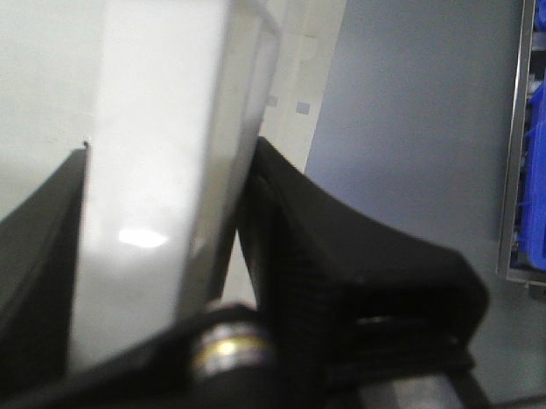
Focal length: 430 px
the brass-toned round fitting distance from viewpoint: 61 mm
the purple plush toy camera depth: no purple plush toy visible
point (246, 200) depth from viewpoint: 117 mm
